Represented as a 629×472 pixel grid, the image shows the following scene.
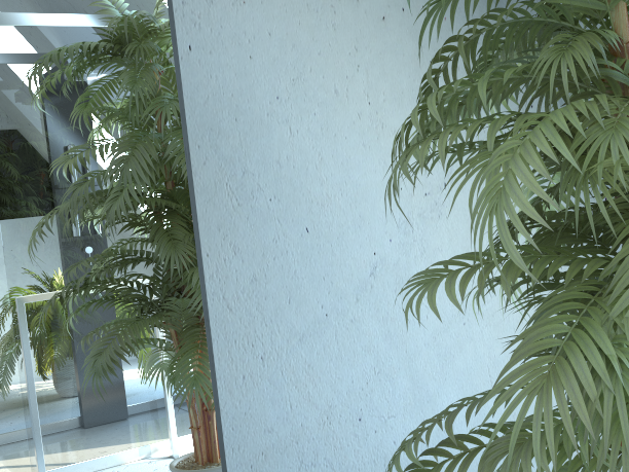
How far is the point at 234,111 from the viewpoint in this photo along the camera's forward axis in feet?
7.35

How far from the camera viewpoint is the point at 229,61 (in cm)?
223

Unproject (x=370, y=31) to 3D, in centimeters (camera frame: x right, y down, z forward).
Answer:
(15, -55, 243)

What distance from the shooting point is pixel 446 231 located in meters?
2.55

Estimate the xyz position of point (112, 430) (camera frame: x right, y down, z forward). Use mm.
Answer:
(-451, 437, 2101)

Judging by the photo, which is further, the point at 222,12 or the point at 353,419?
the point at 353,419

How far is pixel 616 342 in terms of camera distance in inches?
46.1

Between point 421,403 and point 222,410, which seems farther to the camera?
point 421,403

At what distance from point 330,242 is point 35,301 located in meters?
0.73

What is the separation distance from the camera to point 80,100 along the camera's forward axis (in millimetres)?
2078

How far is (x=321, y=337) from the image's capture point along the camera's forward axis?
235cm

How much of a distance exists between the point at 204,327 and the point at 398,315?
0.55 metres

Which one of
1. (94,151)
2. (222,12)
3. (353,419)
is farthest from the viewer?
(353,419)

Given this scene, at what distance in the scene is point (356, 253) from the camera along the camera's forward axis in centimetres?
240

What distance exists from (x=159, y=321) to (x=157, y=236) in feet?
0.65

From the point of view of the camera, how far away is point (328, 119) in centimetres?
237

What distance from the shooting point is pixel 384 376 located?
2441 millimetres

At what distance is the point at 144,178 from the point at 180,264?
0.22 metres

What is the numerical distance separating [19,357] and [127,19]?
791mm

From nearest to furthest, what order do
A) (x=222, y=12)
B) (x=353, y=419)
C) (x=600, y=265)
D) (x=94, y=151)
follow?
(x=600, y=265) → (x=94, y=151) → (x=222, y=12) → (x=353, y=419)

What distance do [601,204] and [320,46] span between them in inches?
49.1

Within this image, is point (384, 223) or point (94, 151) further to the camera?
point (384, 223)

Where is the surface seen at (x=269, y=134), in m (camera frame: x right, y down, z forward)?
(-0.11, -0.25, 2.28)
